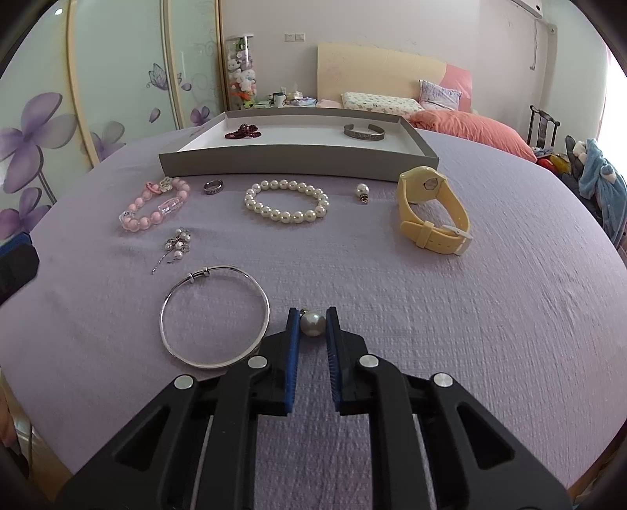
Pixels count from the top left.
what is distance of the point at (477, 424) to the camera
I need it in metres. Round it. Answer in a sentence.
The range from the camera to the point at (477, 424) is 0.04 m.
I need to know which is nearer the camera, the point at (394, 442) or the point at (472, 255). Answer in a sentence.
When the point at (394, 442) and the point at (472, 255) are compared by distance to the camera, the closer is the point at (394, 442).
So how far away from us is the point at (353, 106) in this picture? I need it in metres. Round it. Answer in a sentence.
Measured from the camera, the point at (353, 106) is 1.54 m away.
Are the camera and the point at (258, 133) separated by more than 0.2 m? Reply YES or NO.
YES
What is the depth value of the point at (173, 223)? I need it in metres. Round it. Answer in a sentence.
From the viewpoint of this photo, the point at (173, 223) is 0.19 m away.
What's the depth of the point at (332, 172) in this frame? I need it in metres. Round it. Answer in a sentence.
The point at (332, 172) lies at roughly 0.24 m from the camera.
